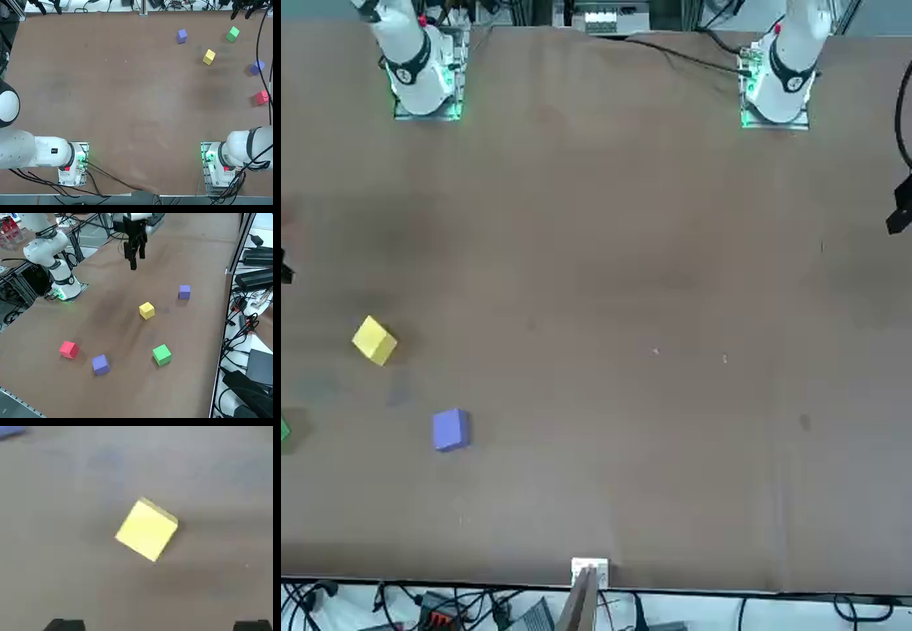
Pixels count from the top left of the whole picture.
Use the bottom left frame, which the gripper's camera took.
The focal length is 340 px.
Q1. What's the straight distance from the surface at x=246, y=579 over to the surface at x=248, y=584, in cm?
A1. 1.0 cm

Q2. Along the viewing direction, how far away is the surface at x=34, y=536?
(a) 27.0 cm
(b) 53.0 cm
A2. (b)

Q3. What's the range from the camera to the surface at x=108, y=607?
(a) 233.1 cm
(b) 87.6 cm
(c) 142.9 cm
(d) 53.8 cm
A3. (d)

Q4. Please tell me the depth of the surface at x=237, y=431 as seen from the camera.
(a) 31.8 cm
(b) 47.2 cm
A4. (b)

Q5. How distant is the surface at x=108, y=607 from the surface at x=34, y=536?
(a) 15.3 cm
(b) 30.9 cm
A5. (a)

